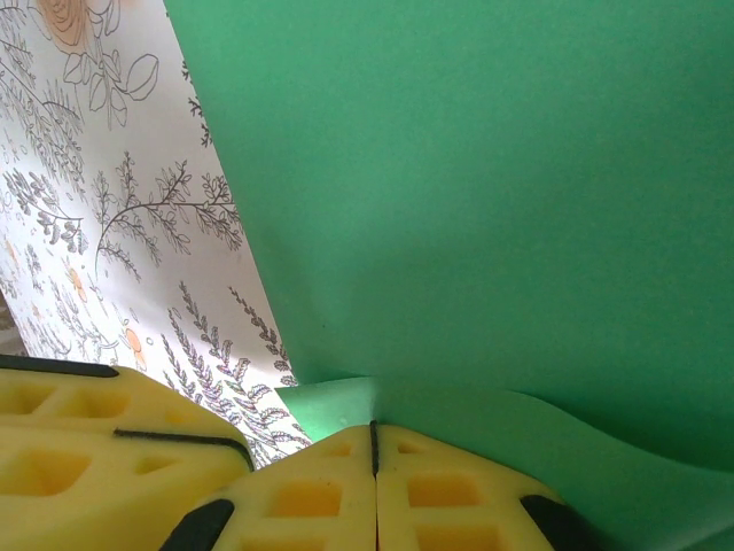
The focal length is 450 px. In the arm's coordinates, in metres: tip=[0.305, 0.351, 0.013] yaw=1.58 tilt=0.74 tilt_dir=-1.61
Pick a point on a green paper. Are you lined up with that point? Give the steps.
Green paper: pixel (493, 172)
Spot straight below the gripper: (378, 444)
Gap right in the picture ≈ 0.022 m
Gap up in the picture ≈ 0.059 m
Picture right, in the arm's axes = (cos(yaw), sin(yaw)) = (cos(1.58), sin(1.58)) = (-0.009, 1.000)
Picture up, in the arm's axes = (-sin(yaw), cos(yaw)) = (-1.000, -0.009)
Move = gap right × picture right + gap up × picture up = 0.022 × (-0.009, 1.000) + 0.059 × (-1.000, -0.009) = (-0.059, 0.021) m
Target = tip + move = (0.305, 0.351) + (-0.059, 0.021) = (0.246, 0.372) m
Distance to move = √((-0.059)² + 0.021²) = 0.063 m
Lined up (within 0.02 m)? 0.063 ≥ 0.02, so no
